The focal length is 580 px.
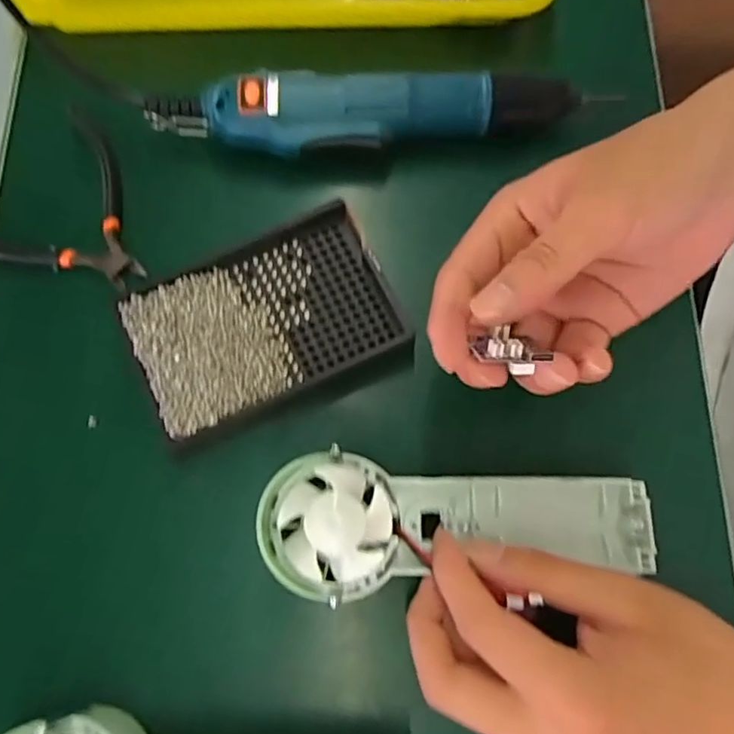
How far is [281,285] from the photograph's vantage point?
1.023 feet

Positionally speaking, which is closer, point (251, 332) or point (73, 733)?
point (73, 733)

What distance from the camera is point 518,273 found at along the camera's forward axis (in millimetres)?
221

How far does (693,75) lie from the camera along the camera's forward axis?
2.575 ft

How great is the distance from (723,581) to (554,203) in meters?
0.196

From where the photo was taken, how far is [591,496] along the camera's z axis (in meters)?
0.267

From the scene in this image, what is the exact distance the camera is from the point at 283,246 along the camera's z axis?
31.8 cm

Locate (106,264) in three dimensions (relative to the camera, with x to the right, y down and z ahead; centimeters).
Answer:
(-14.5, -5.7, 32.1)

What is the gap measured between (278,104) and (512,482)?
0.236 m

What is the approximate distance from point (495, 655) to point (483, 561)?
3.8cm

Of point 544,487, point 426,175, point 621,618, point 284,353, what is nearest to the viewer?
point 621,618

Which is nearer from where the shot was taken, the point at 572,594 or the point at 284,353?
the point at 572,594

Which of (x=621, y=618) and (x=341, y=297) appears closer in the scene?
(x=621, y=618)

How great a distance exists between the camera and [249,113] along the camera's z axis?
0.323 meters

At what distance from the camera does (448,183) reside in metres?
0.373

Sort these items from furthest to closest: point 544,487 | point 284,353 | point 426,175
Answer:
point 426,175
point 284,353
point 544,487

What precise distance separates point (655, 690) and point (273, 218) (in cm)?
31.1

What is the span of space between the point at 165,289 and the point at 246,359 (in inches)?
2.29

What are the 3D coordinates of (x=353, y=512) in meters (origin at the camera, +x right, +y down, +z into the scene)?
(-0.006, 0.062, 0.244)

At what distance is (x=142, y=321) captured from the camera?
11.56 inches

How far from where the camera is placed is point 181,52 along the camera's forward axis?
0.370 meters

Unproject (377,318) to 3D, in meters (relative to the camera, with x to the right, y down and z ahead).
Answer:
(0.005, -0.025, 0.307)

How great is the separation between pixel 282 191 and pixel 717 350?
1.092 feet
